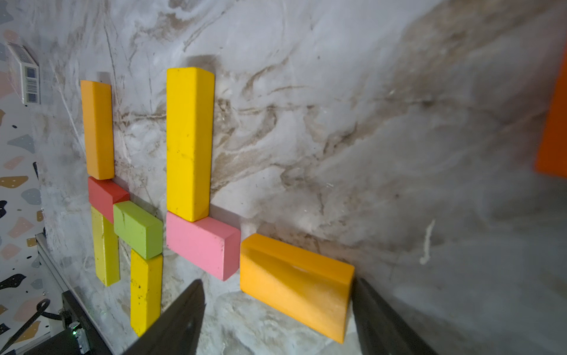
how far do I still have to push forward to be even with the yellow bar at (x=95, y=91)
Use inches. Roughly 5.4in.
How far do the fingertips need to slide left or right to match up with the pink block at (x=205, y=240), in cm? 4.8cm left.
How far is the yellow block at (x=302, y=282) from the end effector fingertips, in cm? Roughly 1.1cm.
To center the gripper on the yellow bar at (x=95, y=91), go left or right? Left.
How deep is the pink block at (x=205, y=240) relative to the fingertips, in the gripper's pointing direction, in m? Roughly 0.034m.
